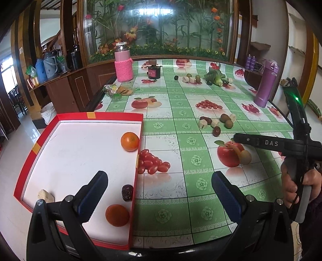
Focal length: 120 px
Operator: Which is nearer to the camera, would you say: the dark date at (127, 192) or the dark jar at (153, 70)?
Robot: It's the dark date.
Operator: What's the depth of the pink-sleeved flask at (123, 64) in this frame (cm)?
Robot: That's 44.5 centimetres.
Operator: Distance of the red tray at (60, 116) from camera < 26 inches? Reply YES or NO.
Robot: YES
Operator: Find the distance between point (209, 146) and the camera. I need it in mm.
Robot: I'd estimate 243 millimetres.
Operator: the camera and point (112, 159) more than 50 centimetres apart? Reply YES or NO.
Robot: NO
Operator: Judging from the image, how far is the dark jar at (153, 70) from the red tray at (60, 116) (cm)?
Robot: 41.4 centimetres or so.
